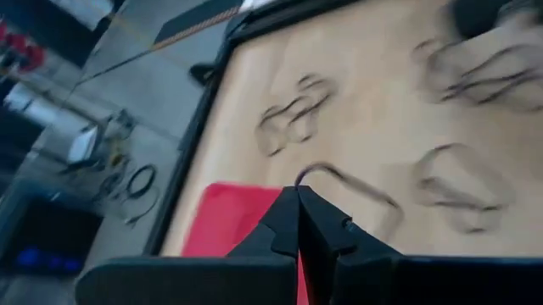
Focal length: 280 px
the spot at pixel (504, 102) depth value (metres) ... 0.26
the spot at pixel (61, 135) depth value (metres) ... 2.76
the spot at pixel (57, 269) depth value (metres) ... 2.03
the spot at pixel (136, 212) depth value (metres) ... 2.06
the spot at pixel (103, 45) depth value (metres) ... 3.67
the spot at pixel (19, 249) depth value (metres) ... 1.91
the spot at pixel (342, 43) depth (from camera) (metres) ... 0.42
